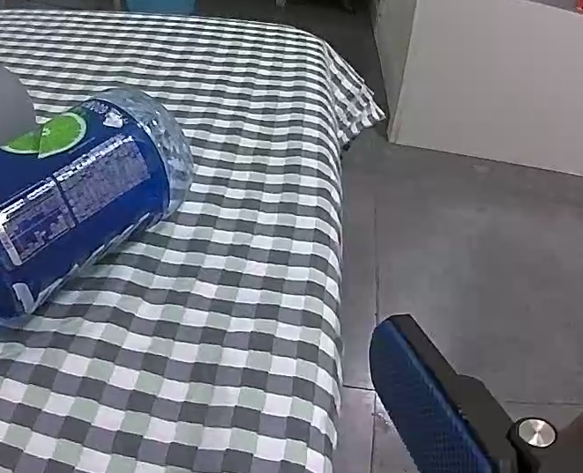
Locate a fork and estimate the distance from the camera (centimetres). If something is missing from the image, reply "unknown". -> unknown
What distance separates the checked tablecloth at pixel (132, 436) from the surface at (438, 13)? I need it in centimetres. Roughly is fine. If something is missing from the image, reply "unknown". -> It comes to 123 centimeters.
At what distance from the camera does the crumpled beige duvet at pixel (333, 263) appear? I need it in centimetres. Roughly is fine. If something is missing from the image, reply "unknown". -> unknown
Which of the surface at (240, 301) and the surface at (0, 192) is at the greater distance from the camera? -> Farther: the surface at (240, 301)
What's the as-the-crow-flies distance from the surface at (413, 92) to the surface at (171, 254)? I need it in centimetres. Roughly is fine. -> Straight line: 119 centimeters.
